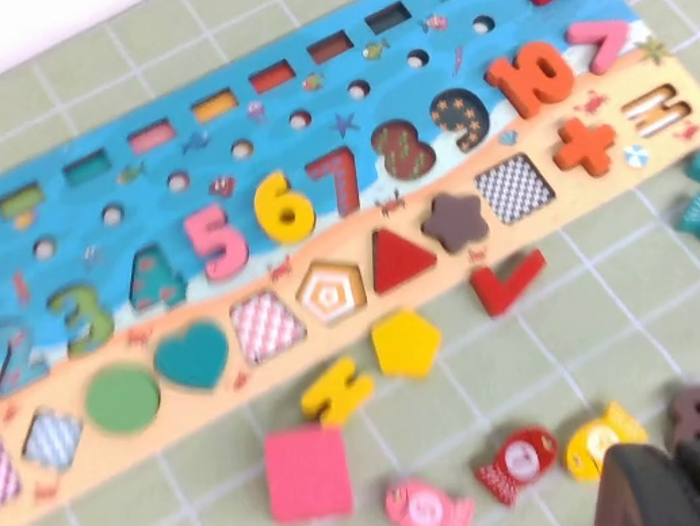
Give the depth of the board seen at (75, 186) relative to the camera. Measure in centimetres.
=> Approx. 46.3cm
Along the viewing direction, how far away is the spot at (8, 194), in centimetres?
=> Approx. 46.2cm
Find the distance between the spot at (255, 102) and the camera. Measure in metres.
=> Approx. 0.483m
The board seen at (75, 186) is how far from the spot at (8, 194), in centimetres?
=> Approx. 3.7cm
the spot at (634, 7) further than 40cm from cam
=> Yes
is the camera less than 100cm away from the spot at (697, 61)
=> Yes
